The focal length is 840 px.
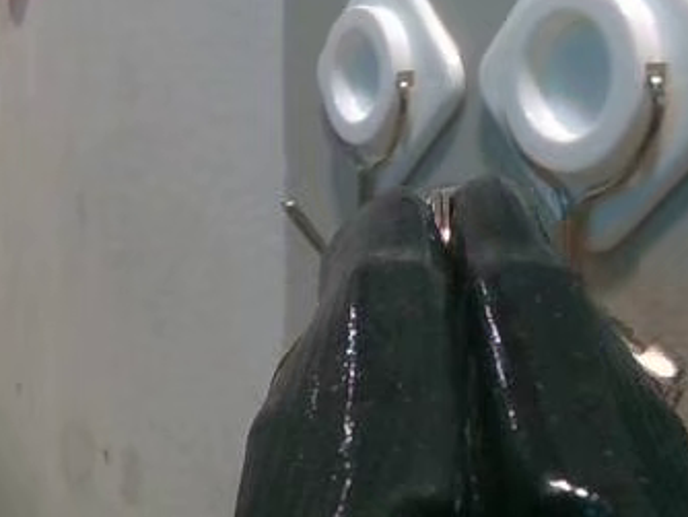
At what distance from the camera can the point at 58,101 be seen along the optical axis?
0.45m

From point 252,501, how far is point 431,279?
25mm

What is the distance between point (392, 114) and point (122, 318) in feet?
0.81

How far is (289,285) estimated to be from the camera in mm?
230

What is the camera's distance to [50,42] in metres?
0.45

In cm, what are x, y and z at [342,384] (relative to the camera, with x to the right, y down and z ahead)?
(0.0, 1.0, 6.5)

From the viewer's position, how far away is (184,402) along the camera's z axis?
1.038 feet

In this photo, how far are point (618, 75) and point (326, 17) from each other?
0.10 m

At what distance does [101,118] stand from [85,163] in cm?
3.9

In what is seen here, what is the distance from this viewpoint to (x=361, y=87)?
0.564ft

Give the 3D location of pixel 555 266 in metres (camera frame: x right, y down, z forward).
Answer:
(0.020, 0.001, 0.080)

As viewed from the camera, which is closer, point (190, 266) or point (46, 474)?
point (190, 266)

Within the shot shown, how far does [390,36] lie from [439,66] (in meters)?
0.01

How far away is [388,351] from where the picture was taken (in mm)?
67

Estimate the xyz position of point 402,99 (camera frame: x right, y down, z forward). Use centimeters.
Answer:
(1.1, -3.1, 15.9)

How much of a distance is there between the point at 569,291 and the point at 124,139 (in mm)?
303

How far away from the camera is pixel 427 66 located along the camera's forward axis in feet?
0.51

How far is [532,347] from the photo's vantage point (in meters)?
0.07

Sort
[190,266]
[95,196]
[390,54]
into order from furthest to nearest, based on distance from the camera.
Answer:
[95,196]
[190,266]
[390,54]

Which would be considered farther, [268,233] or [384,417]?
[268,233]

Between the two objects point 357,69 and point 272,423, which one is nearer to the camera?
point 272,423

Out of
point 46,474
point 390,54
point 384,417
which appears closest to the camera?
point 384,417

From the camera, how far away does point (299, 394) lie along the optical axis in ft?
0.22
